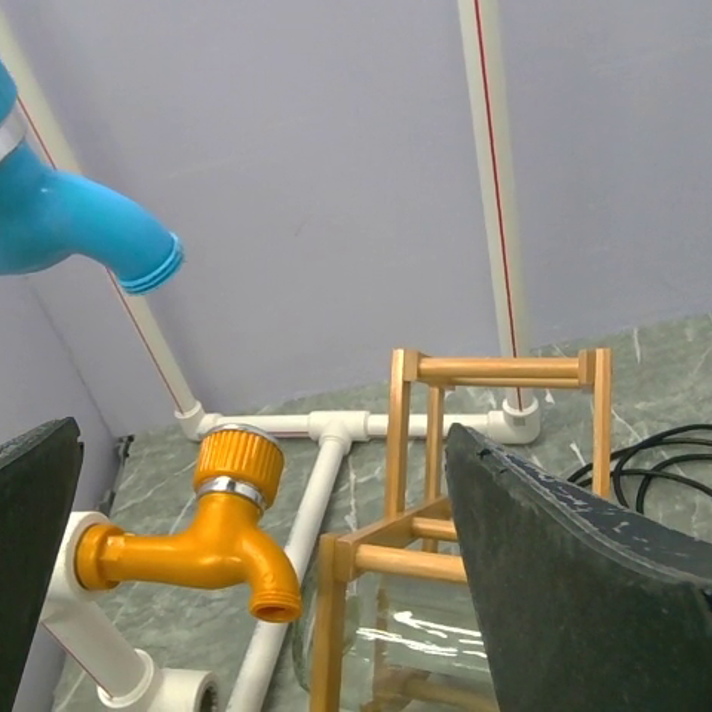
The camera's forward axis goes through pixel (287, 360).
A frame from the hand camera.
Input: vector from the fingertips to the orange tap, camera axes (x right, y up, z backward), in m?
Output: (-0.020, -0.060, -0.104)
